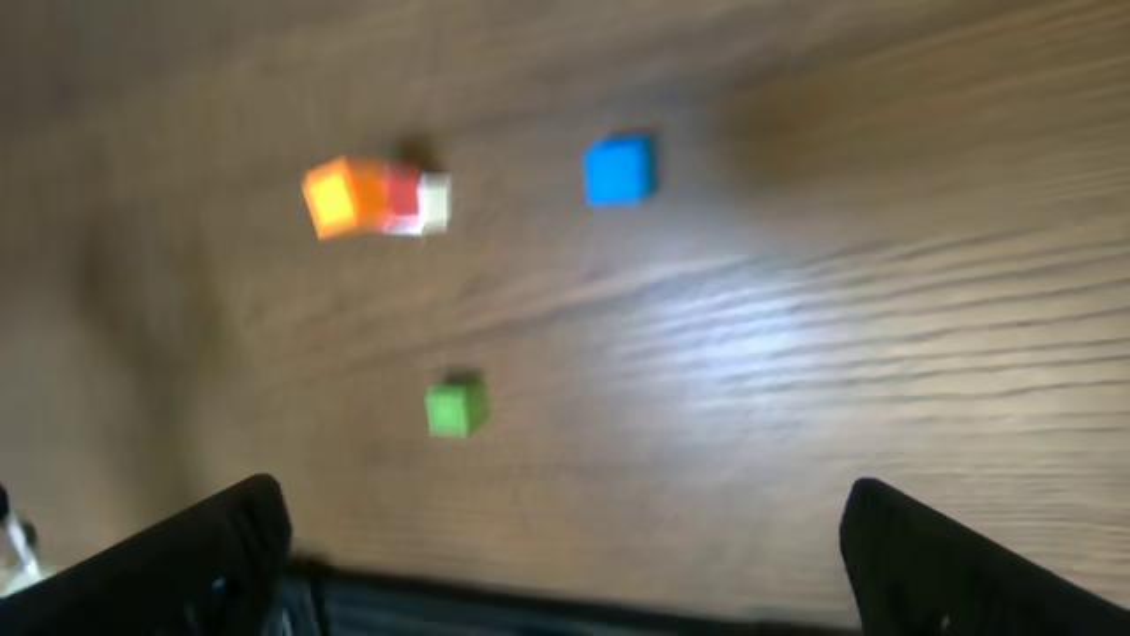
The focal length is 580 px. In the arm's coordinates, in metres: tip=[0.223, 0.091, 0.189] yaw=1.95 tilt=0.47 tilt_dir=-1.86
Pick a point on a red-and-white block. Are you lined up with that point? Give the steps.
Red-and-white block: at (421, 200)
Going straight down, the gripper lands at: (722, 308)
Offset right in the image ≈ -0.161 m
Offset up in the image ≈ 0.049 m
Image right, in the arm's axes = (cos(yaw), sin(yaw)) = (cos(1.95), sin(1.95)) = (-0.370, 0.929)
Image up, in the arm's axes = (-sin(yaw), cos(yaw)) = (-0.929, -0.370)
Move = offset right * image right + offset up * image up = -0.161 * (-0.370, 0.929) + 0.049 * (-0.929, -0.370) = (0.014, -0.168) m
Goal = tip + move = (0.223, 0.091) + (0.014, -0.168) = (0.237, -0.077) m
Length of the move = sqrt(0.014^2 + (-0.168)^2) = 0.169 m
Lined up (within 0.02 m)? 0.169 >= 0.02, so no
